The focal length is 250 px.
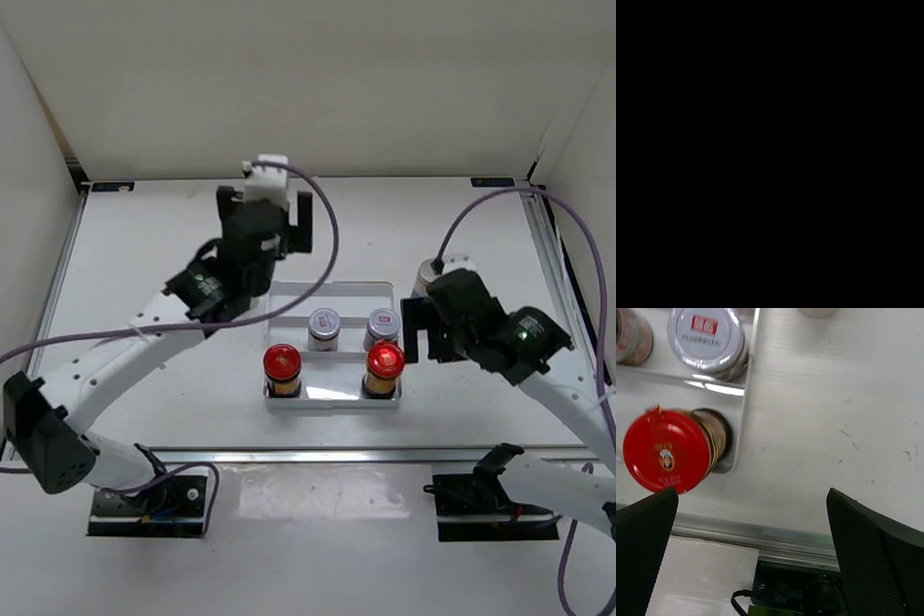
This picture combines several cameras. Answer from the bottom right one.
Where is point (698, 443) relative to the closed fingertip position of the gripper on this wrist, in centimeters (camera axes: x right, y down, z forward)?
(-4.0, -3.2, 2.9)

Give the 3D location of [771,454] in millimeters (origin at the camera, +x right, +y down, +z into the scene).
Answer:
(3, -9, 322)

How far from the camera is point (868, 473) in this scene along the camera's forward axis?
325 mm

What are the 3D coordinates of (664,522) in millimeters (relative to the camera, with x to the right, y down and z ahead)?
(-55, 32, 128)

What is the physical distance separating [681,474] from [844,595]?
10.67 inches

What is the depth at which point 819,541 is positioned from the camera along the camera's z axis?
13.75 inches

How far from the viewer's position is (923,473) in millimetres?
324

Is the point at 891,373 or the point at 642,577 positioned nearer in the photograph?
the point at 642,577

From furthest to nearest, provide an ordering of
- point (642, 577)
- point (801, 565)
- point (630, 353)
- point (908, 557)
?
point (801, 565)
point (630, 353)
point (642, 577)
point (908, 557)

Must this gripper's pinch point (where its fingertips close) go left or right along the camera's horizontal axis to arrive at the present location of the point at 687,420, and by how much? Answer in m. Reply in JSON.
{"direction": "left", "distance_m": 0.047}

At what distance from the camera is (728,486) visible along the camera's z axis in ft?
1.091

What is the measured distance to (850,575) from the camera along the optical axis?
0.109m

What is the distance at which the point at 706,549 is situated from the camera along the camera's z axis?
1.136ft

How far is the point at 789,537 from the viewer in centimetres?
34.8

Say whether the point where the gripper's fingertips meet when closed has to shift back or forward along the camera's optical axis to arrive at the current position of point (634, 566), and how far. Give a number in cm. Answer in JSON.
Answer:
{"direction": "back", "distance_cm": 5.1}

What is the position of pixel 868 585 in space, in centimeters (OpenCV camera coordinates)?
(3.6, 4.6, 9.2)

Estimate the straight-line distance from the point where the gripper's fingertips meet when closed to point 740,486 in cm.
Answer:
18.6

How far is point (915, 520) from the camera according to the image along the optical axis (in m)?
0.337

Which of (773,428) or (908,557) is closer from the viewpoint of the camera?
(908,557)

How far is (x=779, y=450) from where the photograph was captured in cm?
32.1

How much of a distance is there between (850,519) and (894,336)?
10.61 inches

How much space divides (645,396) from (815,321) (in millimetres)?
221

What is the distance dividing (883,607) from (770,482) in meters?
0.252

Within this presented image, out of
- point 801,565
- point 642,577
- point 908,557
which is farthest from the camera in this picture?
point 801,565

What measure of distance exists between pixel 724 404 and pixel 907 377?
22.0cm

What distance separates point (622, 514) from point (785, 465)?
0.790 feet

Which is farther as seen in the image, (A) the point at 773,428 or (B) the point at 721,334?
(A) the point at 773,428
